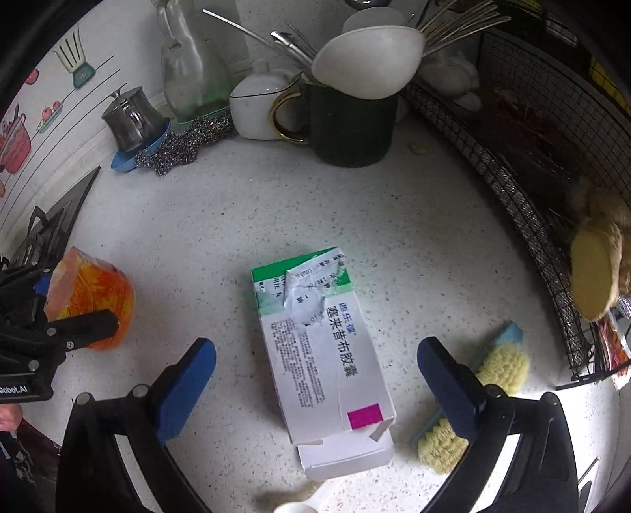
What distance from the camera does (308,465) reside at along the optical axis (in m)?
0.104

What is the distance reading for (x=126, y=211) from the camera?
0.223 m

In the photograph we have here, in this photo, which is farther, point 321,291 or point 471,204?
point 471,204

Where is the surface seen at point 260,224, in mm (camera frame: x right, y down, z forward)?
(-46, -36, 187)

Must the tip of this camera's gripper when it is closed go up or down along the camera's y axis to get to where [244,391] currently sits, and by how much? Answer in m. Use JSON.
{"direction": "down", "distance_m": 0.039}

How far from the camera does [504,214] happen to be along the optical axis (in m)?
0.175

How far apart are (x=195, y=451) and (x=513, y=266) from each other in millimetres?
280

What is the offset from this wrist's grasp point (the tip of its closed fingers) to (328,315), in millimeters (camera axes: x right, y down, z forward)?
(5, -12, -6)

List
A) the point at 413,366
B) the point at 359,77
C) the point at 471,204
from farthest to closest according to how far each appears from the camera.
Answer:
the point at 471,204 → the point at 413,366 → the point at 359,77

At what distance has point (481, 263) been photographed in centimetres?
15.5

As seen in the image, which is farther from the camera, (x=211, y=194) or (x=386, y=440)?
(x=211, y=194)

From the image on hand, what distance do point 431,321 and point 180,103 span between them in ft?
1.379

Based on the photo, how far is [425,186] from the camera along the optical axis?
0.195 m

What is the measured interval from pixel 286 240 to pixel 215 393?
120mm

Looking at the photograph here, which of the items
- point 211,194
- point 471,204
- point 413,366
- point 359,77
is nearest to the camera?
point 359,77

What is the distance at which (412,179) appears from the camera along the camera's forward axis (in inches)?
7.85

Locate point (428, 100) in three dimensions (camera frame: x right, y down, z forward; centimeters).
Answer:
(12.5, -19.0, 19.6)

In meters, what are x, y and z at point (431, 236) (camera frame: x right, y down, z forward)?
(0.089, -0.025, 0.169)

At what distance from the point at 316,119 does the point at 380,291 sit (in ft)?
0.503

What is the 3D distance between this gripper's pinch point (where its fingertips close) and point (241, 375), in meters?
0.057

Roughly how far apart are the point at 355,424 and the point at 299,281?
0.082 m

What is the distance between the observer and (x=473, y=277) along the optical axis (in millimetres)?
151

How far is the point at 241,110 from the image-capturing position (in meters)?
0.205

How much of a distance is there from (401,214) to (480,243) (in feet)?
0.243

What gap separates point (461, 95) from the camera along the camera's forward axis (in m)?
0.177

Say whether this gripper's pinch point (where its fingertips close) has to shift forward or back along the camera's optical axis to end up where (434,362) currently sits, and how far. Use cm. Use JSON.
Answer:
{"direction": "back", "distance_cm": 4.5}

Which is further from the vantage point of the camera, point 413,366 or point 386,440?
point 413,366
